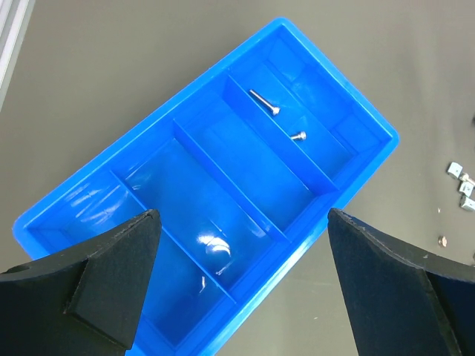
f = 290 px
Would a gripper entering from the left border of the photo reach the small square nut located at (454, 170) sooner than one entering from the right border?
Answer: no
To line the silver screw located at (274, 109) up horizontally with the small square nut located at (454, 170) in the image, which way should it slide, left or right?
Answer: right
